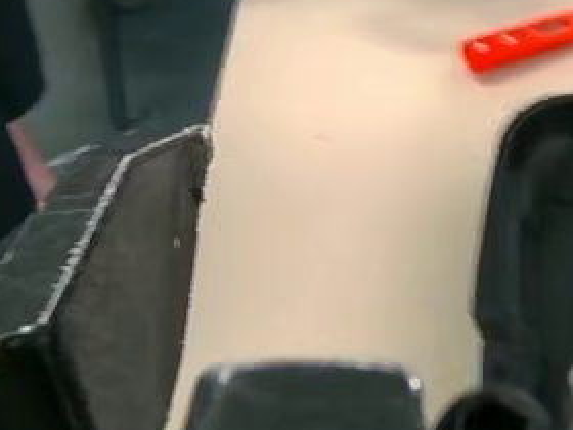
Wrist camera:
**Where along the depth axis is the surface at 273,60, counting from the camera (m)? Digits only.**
0.403

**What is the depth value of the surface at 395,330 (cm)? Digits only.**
29.9

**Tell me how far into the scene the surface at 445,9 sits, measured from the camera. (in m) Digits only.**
0.399

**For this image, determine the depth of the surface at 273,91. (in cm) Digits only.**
39.0

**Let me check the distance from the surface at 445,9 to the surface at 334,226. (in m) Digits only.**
0.141

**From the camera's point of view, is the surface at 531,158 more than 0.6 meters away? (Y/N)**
N

